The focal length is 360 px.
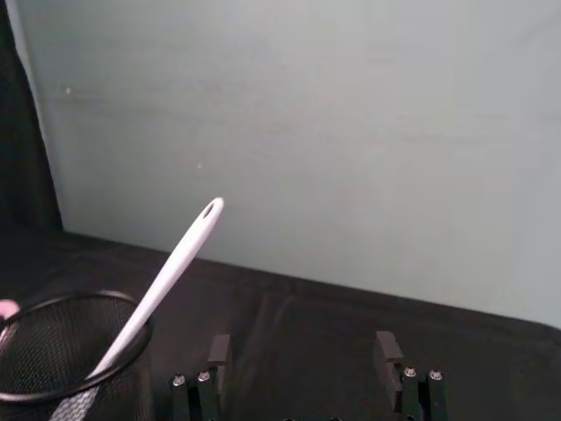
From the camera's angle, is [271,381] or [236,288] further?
[236,288]

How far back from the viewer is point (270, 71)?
2.227 ft

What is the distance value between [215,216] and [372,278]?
65.5 cm

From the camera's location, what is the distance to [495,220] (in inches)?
26.39

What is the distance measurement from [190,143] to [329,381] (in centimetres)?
59.7

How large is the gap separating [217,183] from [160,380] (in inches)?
20.65

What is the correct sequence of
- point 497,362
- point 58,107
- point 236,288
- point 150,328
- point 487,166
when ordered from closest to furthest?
point 150,328
point 497,362
point 236,288
point 487,166
point 58,107

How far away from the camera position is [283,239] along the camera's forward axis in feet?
2.627

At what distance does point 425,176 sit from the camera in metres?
0.674

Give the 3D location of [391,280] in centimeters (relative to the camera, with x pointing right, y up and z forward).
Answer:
(23.9, -15.1, 77.2)

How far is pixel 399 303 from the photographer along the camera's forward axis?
0.411m

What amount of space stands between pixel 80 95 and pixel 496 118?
0.855 m

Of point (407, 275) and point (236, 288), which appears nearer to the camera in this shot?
point (236, 288)

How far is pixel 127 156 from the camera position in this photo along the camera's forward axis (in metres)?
0.829

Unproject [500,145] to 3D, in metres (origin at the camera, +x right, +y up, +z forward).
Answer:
(0.384, 0.113, 0.623)

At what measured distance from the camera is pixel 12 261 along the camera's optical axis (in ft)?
1.511

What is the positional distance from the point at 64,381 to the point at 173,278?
128 mm

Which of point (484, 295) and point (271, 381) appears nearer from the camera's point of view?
point (271, 381)

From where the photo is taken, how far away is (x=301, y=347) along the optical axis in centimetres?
35.0

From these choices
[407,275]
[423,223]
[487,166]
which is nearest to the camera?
[487,166]

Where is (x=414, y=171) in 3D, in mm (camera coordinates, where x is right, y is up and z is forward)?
(252, 74, 676)

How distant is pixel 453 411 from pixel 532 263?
1.700 feet

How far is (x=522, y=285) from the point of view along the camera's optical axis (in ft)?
2.307
